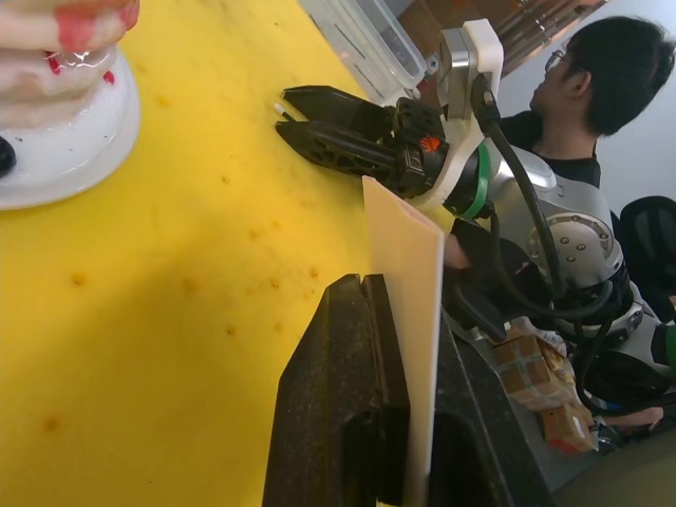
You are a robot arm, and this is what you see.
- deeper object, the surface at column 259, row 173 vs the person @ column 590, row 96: the person @ column 590, row 96
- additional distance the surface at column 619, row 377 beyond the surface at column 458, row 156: 62 millimeters
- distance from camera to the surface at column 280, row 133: 224 millimeters
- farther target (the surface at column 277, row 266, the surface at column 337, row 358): the surface at column 277, row 266
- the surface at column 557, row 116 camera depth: 863 millimeters
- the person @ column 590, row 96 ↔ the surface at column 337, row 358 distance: 965 millimeters
